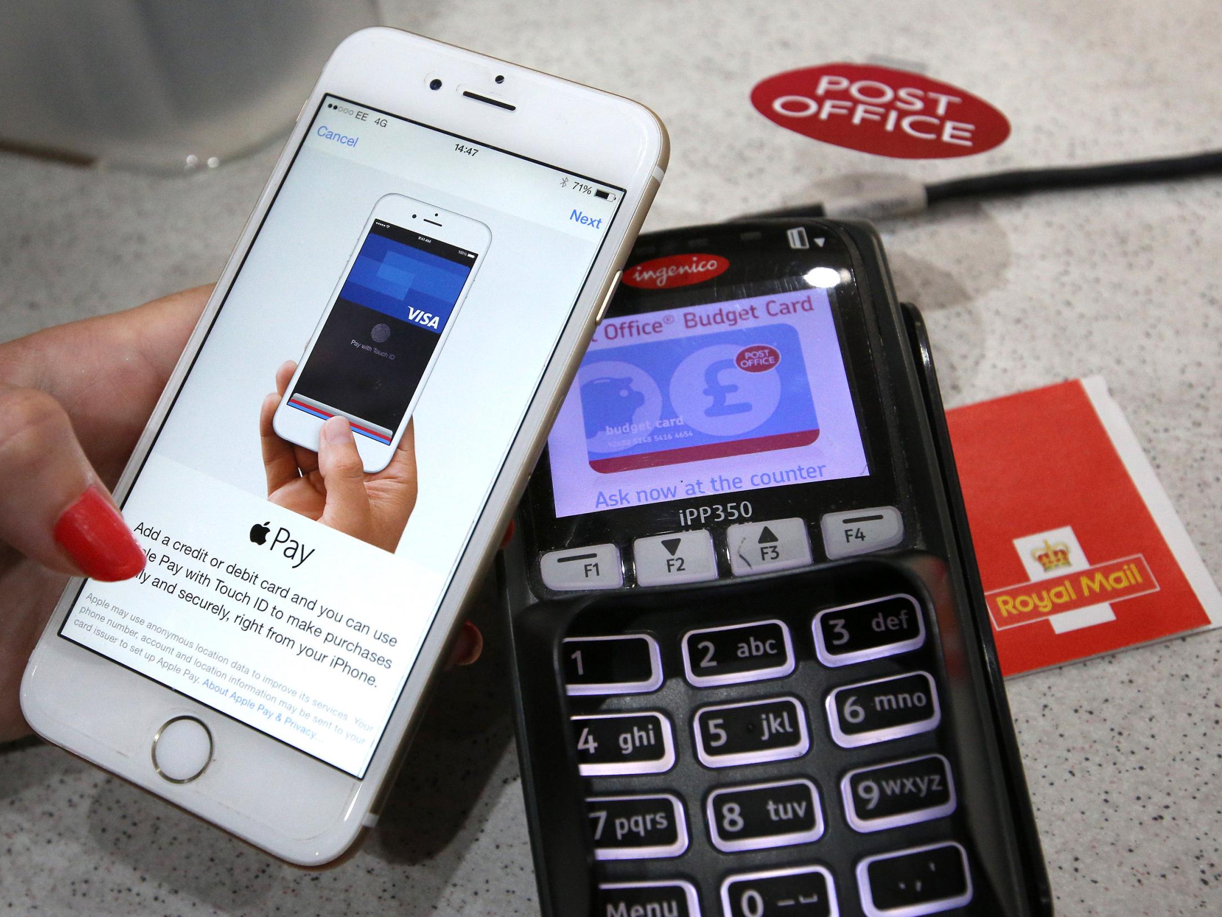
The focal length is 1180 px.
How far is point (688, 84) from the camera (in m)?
0.283
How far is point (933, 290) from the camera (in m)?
0.252
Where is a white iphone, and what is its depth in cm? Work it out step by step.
Pixel: (435, 398)
Edge pixels: (172, 801), (525, 73)
Apparent size = sqrt((525 - 172)^2 + (801 - 73)^2) = 809 px
True size ≈ 14.1 cm
Distance from the camera = focal length * true size / apparent size = 1180 * 14.1 / 809 = 20.6 cm
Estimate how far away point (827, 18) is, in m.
0.288
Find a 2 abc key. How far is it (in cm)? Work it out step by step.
Pixel: (738, 652)
Edge pixels: (683, 660), (792, 647)
Apparent size = sqrt((792 - 683)^2 + (660 - 647)^2) = 110 px
True size ≈ 1.8 cm
Distance from the camera = focal length * true size / apparent size = 1180 * 1.8 / 110 = 19.3 cm
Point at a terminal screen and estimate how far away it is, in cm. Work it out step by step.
Pixel: (705, 406)
Edge pixels: (549, 446), (845, 370)
Apparent size = sqrt((845 - 549)^2 + (446 - 370)^2) = 306 px
True size ≈ 5.5 cm
Distance from the camera = focal length * true size / apparent size = 1180 * 5.5 / 306 = 21.2 cm
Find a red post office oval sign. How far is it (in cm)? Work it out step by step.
Pixel: (881, 111)
Edge pixels: (752, 94), (1010, 130)
Apparent size = sqrt((1010 - 752)^2 + (130 - 94)^2) = 260 px
True size ≈ 5.5 cm
Distance from the camera = focal length * true size / apparent size = 1180 * 5.5 / 260 = 25.0 cm
